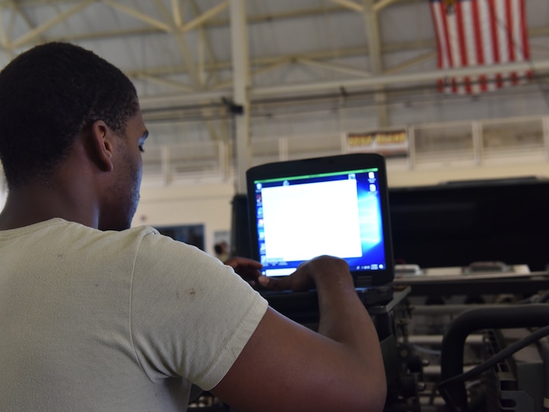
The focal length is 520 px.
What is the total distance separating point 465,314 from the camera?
3.62 feet

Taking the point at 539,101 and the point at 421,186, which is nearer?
the point at 421,186

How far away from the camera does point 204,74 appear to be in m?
11.6

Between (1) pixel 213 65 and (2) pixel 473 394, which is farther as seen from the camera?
(1) pixel 213 65

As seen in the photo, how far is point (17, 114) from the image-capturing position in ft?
2.31

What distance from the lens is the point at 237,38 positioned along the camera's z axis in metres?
4.51

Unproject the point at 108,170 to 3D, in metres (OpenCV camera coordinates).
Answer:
(-0.24, -0.05, 0.75)

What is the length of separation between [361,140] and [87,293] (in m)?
8.59

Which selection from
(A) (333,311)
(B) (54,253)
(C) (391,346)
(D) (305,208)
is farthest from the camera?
(D) (305,208)

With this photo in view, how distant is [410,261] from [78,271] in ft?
5.48

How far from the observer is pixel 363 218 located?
1218mm

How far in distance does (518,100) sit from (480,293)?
10.9 meters

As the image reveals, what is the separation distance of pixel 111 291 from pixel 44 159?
0.25m

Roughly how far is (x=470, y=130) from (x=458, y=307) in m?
9.69

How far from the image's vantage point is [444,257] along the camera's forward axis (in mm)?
2046

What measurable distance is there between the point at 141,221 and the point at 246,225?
26.8 feet

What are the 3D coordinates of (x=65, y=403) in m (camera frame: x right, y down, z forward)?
(-0.23, 0.22, 0.58)

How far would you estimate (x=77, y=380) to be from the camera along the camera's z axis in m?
0.59

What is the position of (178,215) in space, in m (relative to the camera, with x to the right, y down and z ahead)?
(-1.77, 0.18, 9.50)

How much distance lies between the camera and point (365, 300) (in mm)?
912

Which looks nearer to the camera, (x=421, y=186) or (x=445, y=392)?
(x=445, y=392)

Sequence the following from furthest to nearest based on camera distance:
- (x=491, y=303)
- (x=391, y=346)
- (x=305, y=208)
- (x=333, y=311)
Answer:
1. (x=491, y=303)
2. (x=305, y=208)
3. (x=391, y=346)
4. (x=333, y=311)

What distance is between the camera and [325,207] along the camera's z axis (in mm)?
1265
